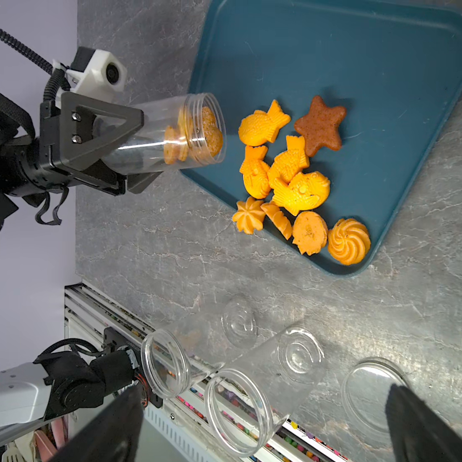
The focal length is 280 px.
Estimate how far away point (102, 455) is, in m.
0.078
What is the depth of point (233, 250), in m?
0.373
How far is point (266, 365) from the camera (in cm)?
34.2
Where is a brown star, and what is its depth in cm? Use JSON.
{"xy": [320, 124], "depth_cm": 27.0}
